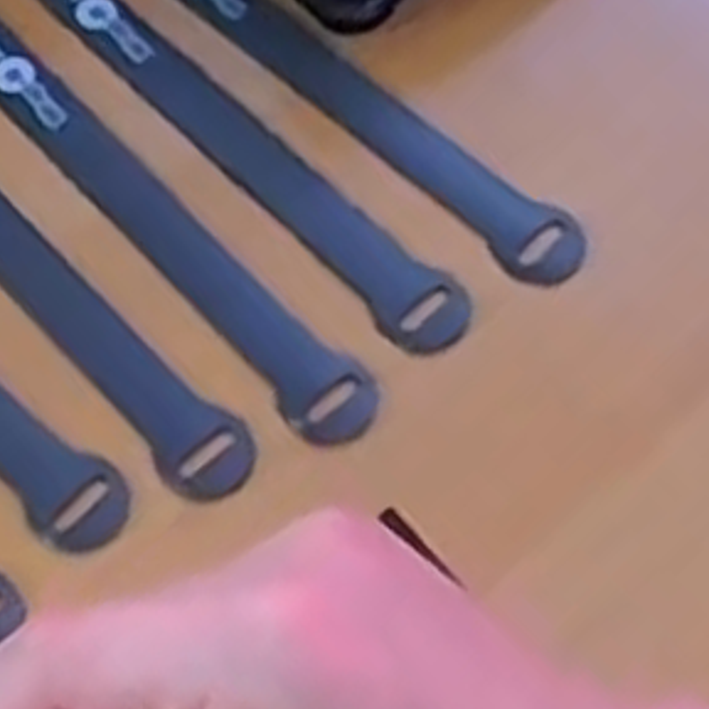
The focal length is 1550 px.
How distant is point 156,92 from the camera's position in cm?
49.0

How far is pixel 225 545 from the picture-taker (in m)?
0.42

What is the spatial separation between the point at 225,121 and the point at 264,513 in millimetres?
132

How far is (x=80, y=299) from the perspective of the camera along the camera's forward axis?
1.481 ft

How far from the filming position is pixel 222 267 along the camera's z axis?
18.09 inches

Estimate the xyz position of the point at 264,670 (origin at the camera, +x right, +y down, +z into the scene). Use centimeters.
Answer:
(-1.5, 5.0, 25.4)

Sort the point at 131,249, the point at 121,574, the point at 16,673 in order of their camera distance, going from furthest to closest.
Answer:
1. the point at 131,249
2. the point at 121,574
3. the point at 16,673

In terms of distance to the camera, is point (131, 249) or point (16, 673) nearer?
point (16, 673)

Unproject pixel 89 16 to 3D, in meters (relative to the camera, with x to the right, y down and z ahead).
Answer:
(-0.088, -0.113, 0.505)

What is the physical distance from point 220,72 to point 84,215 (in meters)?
0.07

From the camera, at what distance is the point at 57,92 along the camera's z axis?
486 millimetres

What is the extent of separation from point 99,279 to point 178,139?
0.184ft

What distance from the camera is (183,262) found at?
46.1cm

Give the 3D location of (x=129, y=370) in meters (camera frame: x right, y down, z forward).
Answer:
(-0.064, 0.005, 0.442)

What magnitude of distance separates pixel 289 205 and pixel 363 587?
0.727 ft

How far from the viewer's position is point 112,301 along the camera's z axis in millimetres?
452

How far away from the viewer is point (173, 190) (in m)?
0.47

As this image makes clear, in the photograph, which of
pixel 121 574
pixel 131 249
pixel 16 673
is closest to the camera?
pixel 16 673

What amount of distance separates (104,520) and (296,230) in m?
0.11

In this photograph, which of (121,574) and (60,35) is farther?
(60,35)

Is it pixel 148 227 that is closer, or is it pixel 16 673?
pixel 16 673

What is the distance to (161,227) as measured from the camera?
1.529 feet
